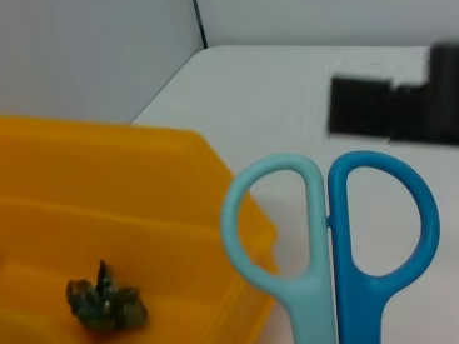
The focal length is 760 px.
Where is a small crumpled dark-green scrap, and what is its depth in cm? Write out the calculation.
Location: (106, 303)
Edges: (78, 321), (133, 286)
Span in the image = √((133 - 78)² + (321 - 286)²) = 65 px
Real span ≈ 3.8 cm
Distance from the camera = focal length · real span / span in the image = 760 · 3.8 / 65 = 44.4 cm
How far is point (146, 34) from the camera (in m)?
0.69
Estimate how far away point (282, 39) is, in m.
0.73
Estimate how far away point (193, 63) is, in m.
0.74
